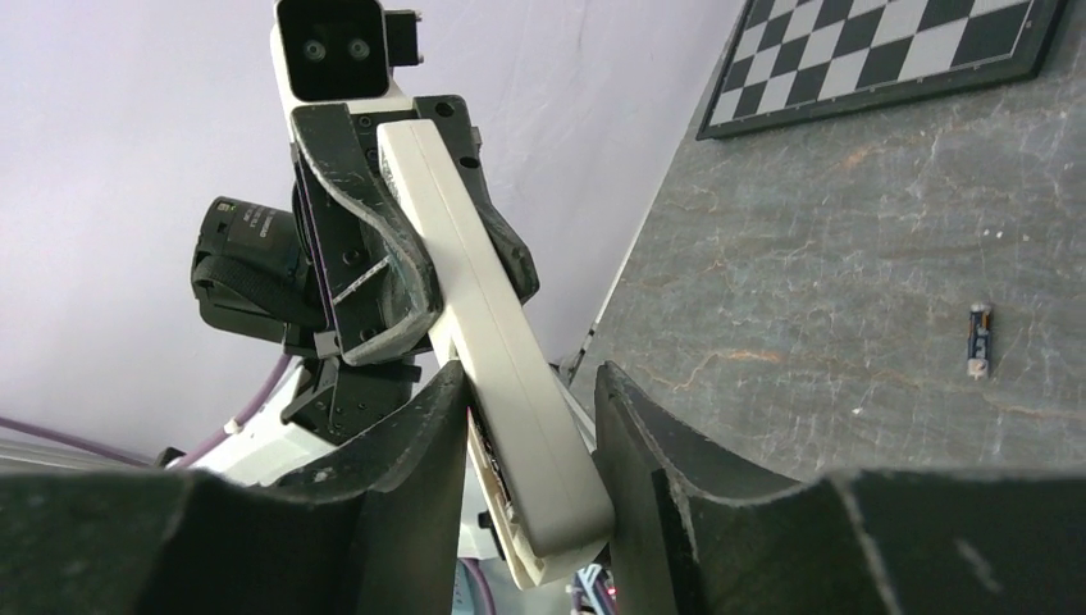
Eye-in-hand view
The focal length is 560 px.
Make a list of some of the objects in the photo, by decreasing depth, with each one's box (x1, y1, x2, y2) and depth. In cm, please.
1. black and white checkerboard: [699, 0, 1064, 138], 50.4 cm
2. small battery: [967, 302, 993, 379], 30.8 cm

